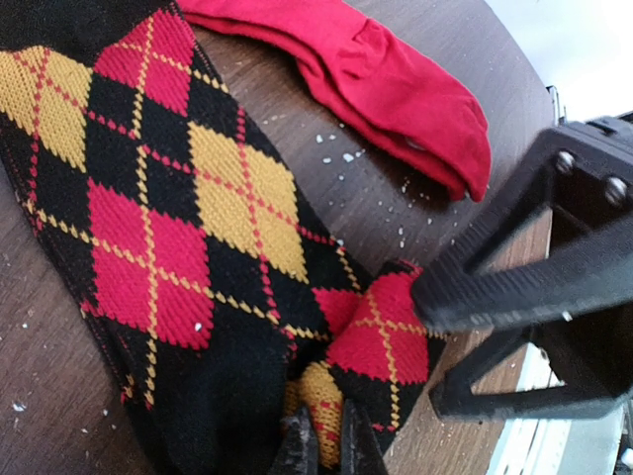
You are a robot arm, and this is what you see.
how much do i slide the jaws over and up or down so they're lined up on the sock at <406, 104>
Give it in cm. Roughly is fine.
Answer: right by 4 centimeters, up by 9 centimeters
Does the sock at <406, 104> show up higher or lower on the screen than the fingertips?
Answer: higher
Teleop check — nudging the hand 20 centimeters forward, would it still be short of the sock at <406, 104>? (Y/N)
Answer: N
